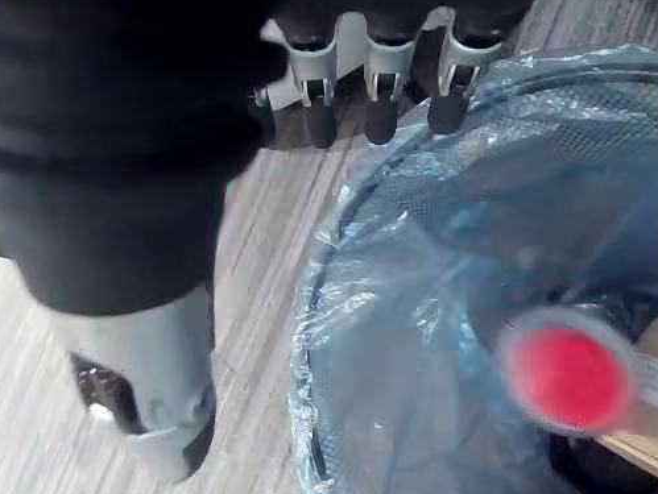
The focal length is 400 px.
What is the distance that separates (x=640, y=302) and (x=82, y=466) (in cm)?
120.4

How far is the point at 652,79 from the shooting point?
0.509ft

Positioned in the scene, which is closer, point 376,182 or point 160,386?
point 160,386

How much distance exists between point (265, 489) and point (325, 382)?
44.7 cm

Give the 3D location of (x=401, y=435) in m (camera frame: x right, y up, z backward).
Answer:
(0.040, -0.105, -0.227)

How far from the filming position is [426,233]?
23.7 cm

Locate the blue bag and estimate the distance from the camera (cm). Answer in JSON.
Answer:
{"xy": [412, 304], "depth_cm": 24.3}

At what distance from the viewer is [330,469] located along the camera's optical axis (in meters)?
0.199

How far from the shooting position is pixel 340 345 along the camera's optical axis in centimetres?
22.6

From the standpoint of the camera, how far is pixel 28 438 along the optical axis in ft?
4.459

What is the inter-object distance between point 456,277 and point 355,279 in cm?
6.4

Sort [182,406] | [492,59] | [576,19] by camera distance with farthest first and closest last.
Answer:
[576,19] > [492,59] > [182,406]

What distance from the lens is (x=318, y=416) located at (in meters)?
0.207

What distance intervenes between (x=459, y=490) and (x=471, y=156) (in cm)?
18.4

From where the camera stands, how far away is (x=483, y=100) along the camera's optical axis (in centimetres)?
18.4

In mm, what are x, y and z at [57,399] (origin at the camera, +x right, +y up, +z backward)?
(-882, -495, -1290)

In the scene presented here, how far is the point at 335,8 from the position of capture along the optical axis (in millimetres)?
68

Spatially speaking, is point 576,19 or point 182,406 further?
point 576,19
